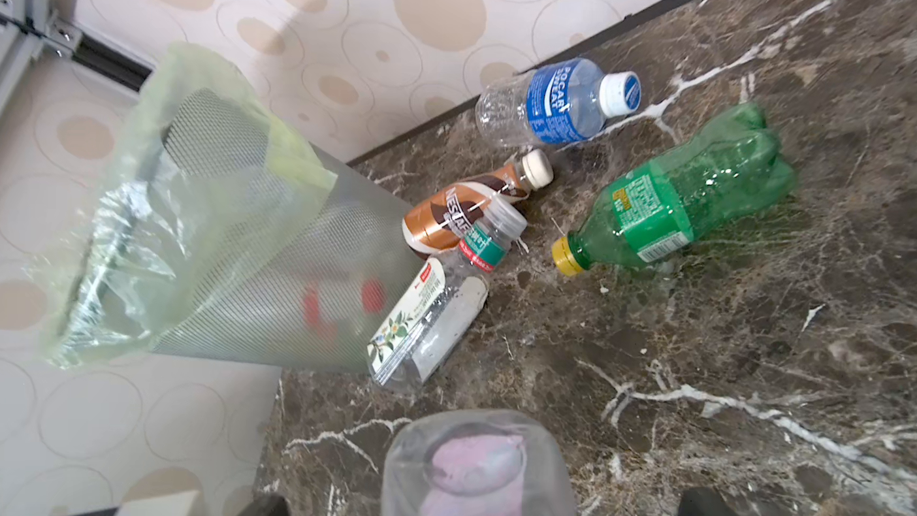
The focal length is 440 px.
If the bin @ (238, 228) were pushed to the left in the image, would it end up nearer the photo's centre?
no
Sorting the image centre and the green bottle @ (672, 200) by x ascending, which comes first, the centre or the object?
the centre
